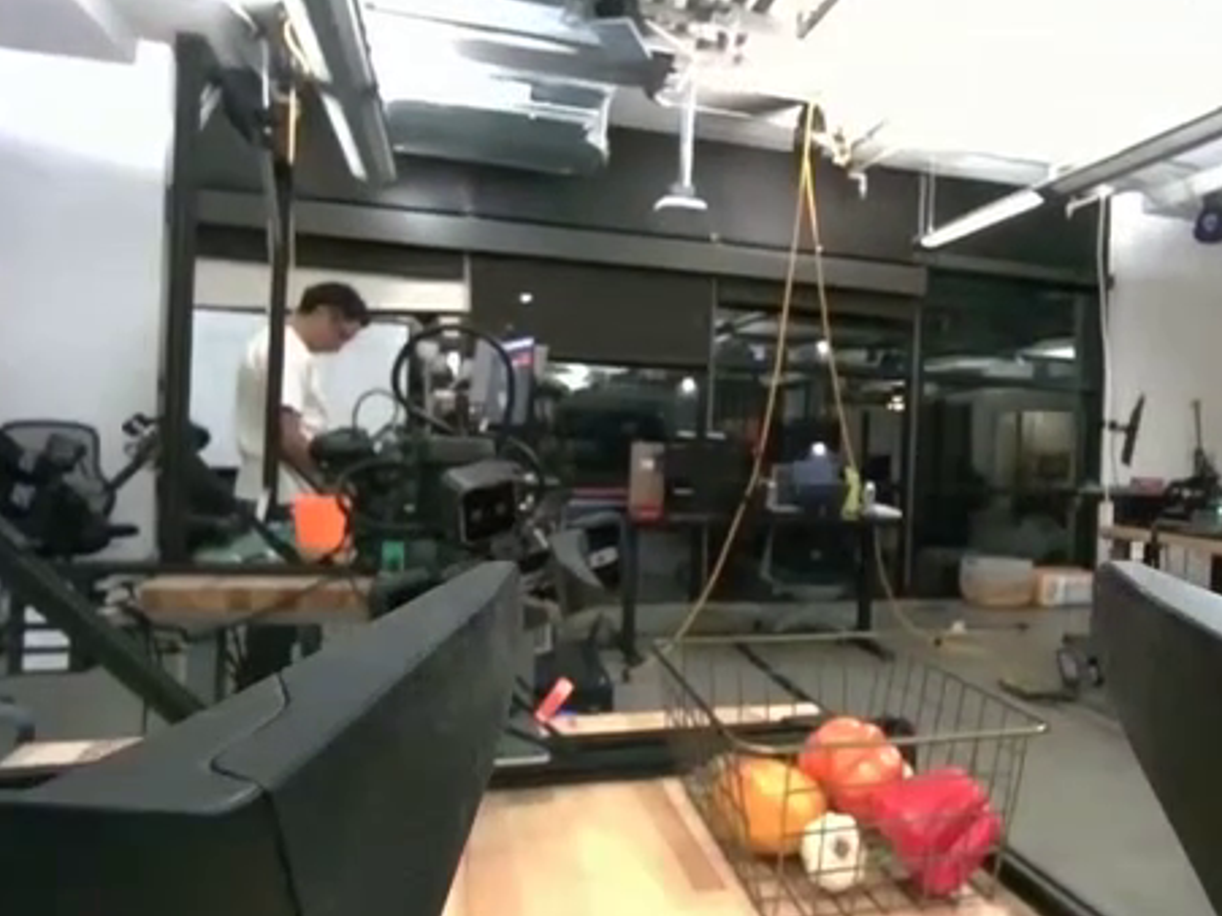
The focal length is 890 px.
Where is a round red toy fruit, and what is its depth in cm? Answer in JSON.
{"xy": [849, 760], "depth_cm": 63.3}
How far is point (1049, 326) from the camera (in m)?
5.40
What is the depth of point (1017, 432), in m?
5.34
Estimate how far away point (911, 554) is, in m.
5.19
